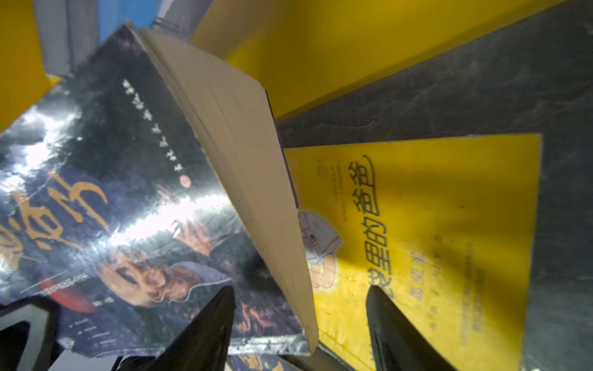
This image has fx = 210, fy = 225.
[request] Would the centre of the photo get closer to the cover at (124, 237) if the cover at (124, 237) were nudged slightly rightward?
[reply] Yes.
[request] Suppose a robot must pull the cover at (124, 237), not push it, so it ends up further off-centre in the image. Which side of the cover at (124, 237) should the gripper hold, right or left?
[reply] Left.
